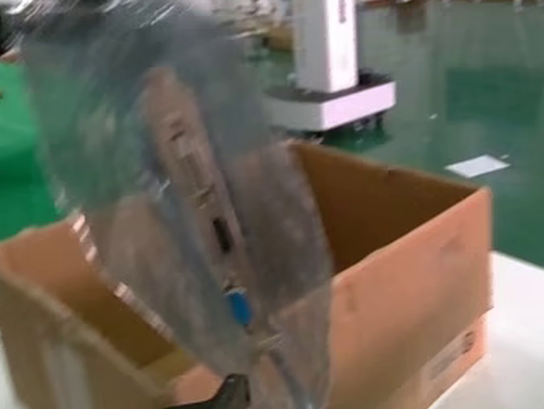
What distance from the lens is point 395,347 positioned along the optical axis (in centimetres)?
45.2

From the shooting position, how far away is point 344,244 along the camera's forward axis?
654 mm

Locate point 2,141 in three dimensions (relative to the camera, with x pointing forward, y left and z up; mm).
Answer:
(1356, 541, 130)

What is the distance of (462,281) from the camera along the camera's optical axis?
49.3cm

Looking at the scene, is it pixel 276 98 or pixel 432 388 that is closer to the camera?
pixel 432 388

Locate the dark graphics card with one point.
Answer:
[206, 225]

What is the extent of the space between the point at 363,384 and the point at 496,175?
2509 mm

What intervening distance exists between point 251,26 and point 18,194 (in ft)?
17.499

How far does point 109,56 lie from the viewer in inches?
9.52

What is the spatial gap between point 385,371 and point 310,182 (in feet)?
0.860

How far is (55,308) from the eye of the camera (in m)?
0.417

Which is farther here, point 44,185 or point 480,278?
point 44,185

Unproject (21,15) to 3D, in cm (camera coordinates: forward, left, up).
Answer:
(25.7, 9.8, 7.5)

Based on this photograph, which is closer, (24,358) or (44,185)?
(24,358)

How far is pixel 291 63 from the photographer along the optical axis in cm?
538.8

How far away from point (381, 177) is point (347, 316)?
0.207 m

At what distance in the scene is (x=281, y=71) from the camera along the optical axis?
516.8cm

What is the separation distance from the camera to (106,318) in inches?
22.55
